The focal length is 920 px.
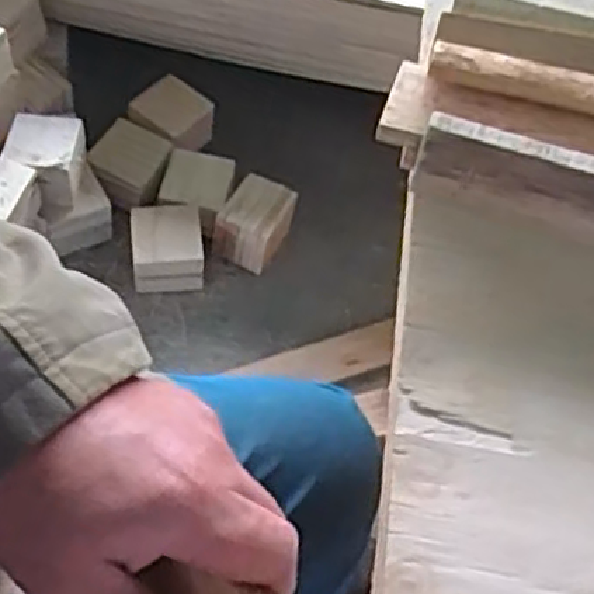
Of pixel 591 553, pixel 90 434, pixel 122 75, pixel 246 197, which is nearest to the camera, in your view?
pixel 90 434

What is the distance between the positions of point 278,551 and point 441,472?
6.87 inches

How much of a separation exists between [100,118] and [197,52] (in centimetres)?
18.8

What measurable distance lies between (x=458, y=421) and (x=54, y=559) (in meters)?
0.25

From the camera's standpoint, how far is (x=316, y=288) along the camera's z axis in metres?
1.36

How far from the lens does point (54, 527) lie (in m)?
0.32

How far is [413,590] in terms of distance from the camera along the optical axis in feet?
1.50

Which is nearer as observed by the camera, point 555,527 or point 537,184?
point 555,527

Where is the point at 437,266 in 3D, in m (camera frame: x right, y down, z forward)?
(0.084, -0.019, 0.569)

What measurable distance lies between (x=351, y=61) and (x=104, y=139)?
0.39 meters

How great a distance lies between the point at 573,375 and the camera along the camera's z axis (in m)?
0.54

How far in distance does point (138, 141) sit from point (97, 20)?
21.6cm

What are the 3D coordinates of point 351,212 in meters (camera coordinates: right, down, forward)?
(0.079, -0.123, 1.348)

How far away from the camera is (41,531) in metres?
0.32

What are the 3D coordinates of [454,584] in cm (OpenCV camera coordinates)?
(7.4, 13.7, 46.1)

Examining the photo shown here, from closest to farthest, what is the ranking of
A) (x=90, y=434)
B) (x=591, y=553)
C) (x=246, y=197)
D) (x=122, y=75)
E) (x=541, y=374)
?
(x=90, y=434) < (x=591, y=553) < (x=541, y=374) < (x=246, y=197) < (x=122, y=75)

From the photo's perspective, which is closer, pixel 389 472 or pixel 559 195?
pixel 389 472

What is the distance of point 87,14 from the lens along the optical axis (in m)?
1.37

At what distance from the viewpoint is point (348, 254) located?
53.18 inches

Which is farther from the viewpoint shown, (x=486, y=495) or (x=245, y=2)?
(x=245, y=2)

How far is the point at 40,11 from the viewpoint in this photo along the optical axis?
1.34 m

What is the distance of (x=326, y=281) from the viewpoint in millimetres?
1360

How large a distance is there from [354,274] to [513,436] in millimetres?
840
